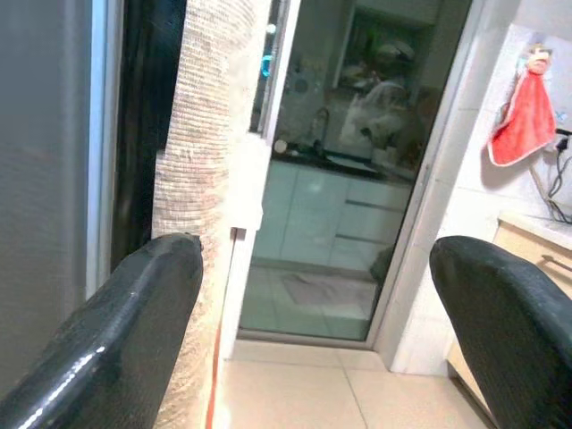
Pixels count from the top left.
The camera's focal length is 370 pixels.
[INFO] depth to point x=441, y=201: 1138 millimetres
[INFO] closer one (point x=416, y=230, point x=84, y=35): Point x=84, y=35
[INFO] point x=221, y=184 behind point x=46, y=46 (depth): 29 millimetres
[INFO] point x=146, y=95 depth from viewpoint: 98 millimetres
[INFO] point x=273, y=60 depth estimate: 969 millimetres
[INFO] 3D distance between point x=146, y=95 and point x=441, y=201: 1157 millimetres
